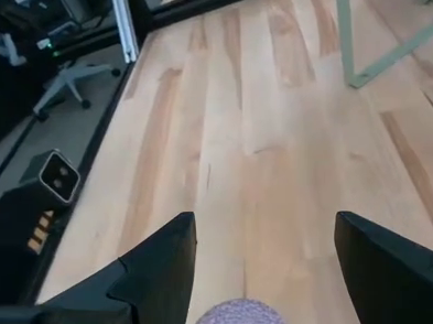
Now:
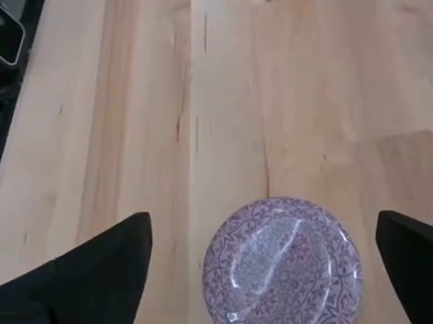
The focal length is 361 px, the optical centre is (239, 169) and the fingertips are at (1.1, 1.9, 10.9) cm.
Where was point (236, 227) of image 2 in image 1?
[207, 321]
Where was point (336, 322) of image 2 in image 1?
out of view
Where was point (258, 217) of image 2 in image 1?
[222, 313]
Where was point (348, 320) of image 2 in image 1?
out of view
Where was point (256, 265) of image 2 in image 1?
out of view
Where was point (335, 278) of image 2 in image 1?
out of view
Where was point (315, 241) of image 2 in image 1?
out of view
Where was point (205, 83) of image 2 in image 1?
[205, 214]
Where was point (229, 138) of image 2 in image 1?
[219, 256]
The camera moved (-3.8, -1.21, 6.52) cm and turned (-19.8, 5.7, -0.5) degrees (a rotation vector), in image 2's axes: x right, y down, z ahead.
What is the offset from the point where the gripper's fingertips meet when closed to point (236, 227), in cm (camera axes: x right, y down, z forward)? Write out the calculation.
In image 1: (207, 321)
Lens distortion: small
Corrected for the turn = (207, 321) rotated by (19.8, -5.7, 0.5) degrees = (173, 189)
Parallax in x = 173 − 236 = -63 px
Pixels from centre = 173 − 239 = -66 px
Depth = (focal length × move right − pixels from centre × move ahead) ÷ parallax = (361 × (-3.8) − (-66) × 6.52) ÷ (-63) = (-1371.8 − (-430.32)) ÷ (-63) = -941.48 ÷ (-63) = 14.9 cm
Right of the camera = (x − centre x) × depth ÷ focal length = (236 − 239) × 14.9 ÷ 361 = -0.1 cm
Down from the camera = (y − centre y) × depth ÷ focal length = (227 − 169) × 14.9 ÷ 361 = 2.4 cm
Offset = (right, down, depth) − fingertips = (-0.1, 2.4, 14.9) − (1.1, 1.9, 10.9) = (-1.2, 0.5, 4.0) cm
Between the fingers? no
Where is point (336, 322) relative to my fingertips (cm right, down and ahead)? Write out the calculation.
In image 1: out of view, so can't triangulate
Depth by eye ≈ 12.8 cm
Right of the camera = (x − centre x) × depth ÷ focal length = (336 − 239) × 12.8 ÷ 361 = 3.4 cm
Down from the camera = (y − centre y) × depth ÷ focal length = (322 − 169) × 12.8 ÷ 361 = 5.4 cm
Offset = (right, down, depth) − fingertips = (3.4, 5.4, 12.8) − (1.1, 1.9, 10.9) = (2.3, 3.5, 1.9) cm
Between the fingers? no
